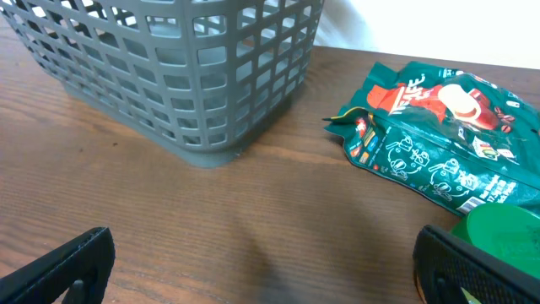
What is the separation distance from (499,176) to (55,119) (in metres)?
0.51

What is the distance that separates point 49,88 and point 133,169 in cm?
24.9

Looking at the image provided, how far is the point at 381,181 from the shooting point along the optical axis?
0.31m

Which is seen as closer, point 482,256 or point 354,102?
point 482,256

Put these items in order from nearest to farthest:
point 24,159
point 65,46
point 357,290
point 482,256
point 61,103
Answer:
point 482,256 < point 357,290 < point 65,46 < point 24,159 < point 61,103

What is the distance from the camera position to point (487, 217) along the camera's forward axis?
183 millimetres

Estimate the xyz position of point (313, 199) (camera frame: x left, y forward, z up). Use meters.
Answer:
(-0.048, 0.285, -0.051)

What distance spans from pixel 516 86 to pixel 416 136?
1.241 ft

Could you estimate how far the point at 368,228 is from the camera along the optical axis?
262 mm

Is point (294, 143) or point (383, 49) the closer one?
point (294, 143)

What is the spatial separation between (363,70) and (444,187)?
304 mm

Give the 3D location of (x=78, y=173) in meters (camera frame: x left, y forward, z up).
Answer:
(0.208, 0.299, -0.025)

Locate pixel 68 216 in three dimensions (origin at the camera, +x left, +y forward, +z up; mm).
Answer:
(191, 261, -63)

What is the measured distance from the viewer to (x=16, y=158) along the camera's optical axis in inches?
12.30

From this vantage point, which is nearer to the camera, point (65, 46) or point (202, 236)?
point (202, 236)

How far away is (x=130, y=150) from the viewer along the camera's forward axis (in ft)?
1.08

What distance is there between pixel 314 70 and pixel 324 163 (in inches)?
9.11

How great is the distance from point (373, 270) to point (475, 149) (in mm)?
145

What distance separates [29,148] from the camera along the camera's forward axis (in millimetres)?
324

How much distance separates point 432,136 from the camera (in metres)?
0.25

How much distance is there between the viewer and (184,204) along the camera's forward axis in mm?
275

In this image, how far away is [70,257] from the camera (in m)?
0.07

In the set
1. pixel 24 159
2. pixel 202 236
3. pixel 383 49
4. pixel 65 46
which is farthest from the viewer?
pixel 383 49
